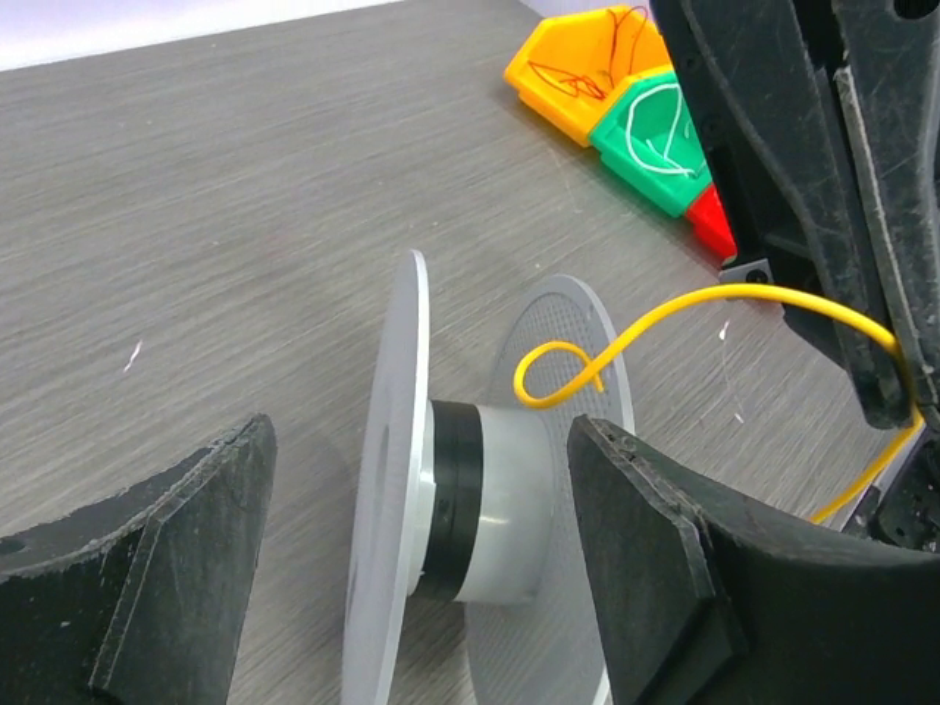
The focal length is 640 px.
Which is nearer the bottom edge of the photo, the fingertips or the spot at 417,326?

The fingertips are closer to the bottom edge than the spot at 417,326.

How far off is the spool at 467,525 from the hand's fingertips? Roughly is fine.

9cm in a straight line.

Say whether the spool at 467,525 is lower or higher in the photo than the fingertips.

The spool at 467,525 is lower in the photo.

